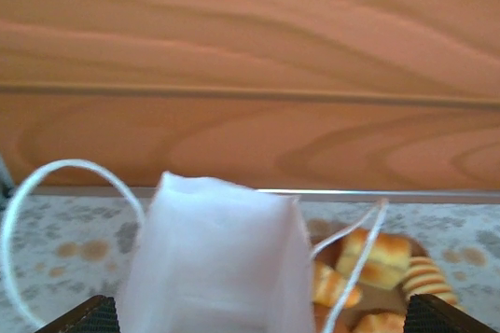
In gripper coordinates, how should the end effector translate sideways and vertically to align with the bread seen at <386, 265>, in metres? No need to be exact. Right by 0.18 m; down by 0.25 m.
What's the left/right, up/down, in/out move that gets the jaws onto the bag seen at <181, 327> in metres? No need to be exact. Left by 0.10 m; down by 0.29 m; forward by 0.26 m.
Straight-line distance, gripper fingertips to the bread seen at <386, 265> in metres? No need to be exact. 0.45 m.
